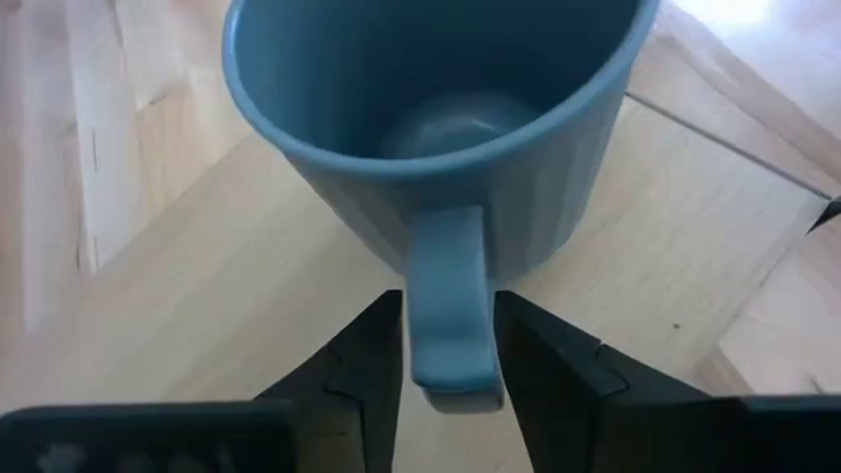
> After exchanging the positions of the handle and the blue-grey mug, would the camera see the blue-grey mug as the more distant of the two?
no
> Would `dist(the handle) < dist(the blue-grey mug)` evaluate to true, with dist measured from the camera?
yes
